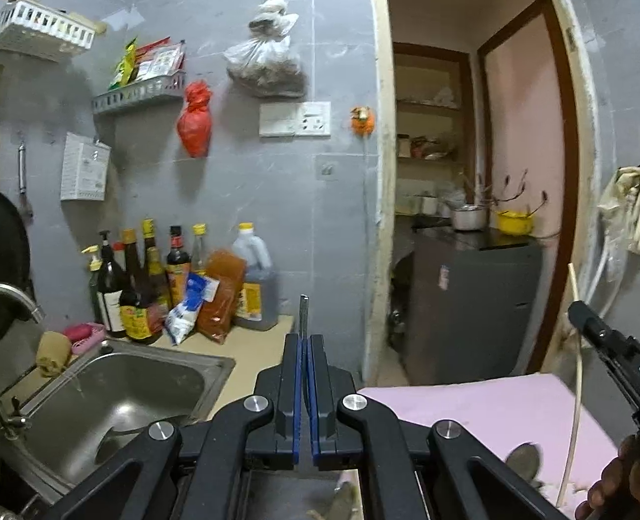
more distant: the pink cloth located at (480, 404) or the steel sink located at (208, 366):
the steel sink
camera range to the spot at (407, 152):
1912 millimetres
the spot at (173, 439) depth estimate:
58 millimetres
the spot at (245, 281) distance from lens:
685 millimetres
